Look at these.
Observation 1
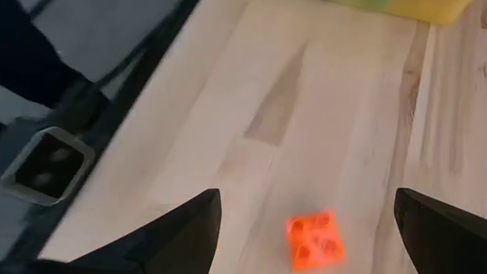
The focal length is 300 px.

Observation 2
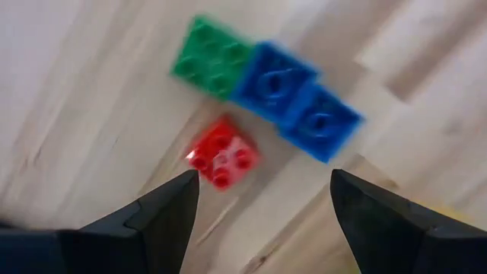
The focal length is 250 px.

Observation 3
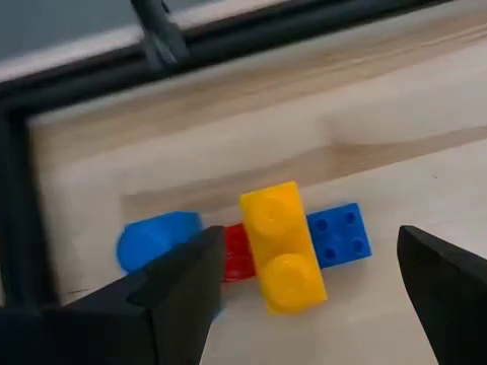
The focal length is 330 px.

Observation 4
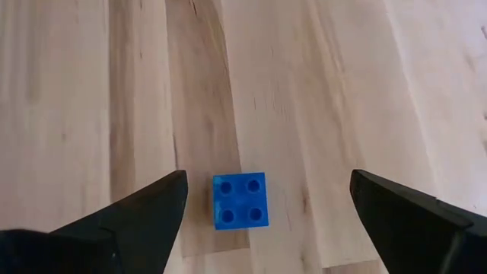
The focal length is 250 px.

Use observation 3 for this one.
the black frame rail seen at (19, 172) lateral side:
left
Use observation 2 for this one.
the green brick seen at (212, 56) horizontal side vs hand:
left
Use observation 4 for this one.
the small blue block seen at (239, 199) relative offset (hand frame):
left: 1.5 cm, down: 2.8 cm, forward: 2.6 cm
